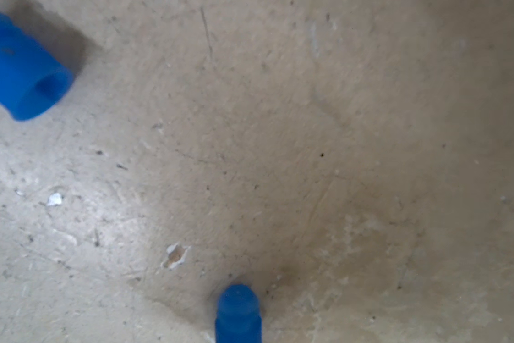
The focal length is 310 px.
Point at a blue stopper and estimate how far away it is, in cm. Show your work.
Location: (239, 326)
Endpoints: (215, 326), (261, 326)
Apparent size = 261 - 215 = 46 px
Real size ≈ 1.5 cm
Depth = focal length * real size / apparent size = 310 * 1.5 / 46 = 10.1 cm
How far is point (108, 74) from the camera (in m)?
0.08
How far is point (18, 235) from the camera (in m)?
0.09
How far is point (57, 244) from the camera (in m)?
0.10
